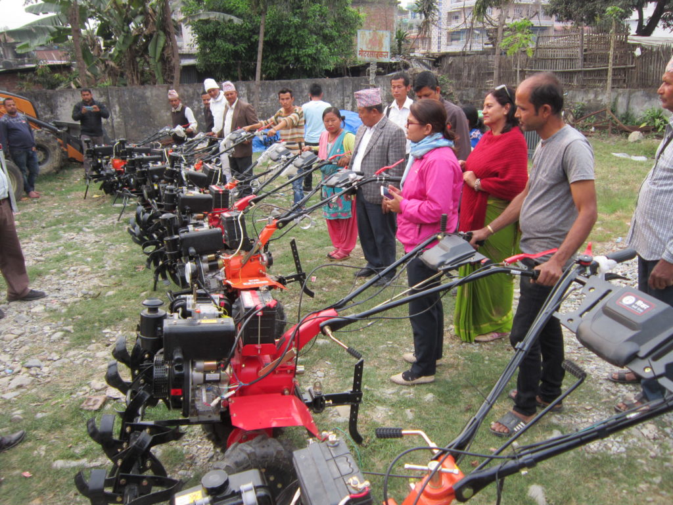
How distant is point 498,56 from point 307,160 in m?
15.8

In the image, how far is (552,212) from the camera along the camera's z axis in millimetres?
2832

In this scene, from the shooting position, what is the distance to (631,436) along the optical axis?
3074mm

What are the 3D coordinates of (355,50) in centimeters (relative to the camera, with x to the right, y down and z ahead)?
(77, -830, 2177)

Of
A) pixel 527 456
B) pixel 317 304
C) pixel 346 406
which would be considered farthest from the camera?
pixel 317 304

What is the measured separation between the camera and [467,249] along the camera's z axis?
2.37 meters

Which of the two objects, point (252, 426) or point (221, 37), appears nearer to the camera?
point (252, 426)

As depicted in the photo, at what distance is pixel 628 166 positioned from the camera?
10031mm

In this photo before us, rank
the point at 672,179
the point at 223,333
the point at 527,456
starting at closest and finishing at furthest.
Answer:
the point at 527,456
the point at 223,333
the point at 672,179

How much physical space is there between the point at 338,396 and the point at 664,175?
2.20 m

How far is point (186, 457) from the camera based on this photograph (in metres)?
3.05

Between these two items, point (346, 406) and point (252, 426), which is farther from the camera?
point (346, 406)

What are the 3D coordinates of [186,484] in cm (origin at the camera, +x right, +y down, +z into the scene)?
(-80, 125, 285)

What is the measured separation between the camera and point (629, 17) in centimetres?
2197

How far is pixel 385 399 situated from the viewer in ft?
11.6

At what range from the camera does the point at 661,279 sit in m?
2.86

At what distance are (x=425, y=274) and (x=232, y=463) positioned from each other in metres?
1.68

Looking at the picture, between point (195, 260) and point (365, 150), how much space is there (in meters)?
2.04

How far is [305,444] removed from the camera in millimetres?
3086

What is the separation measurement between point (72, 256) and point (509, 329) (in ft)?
17.7

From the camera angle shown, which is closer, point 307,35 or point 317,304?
point 317,304

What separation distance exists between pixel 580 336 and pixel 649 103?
15652 millimetres

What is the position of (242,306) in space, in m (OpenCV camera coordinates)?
(-0.54, 0.30, 3.01)
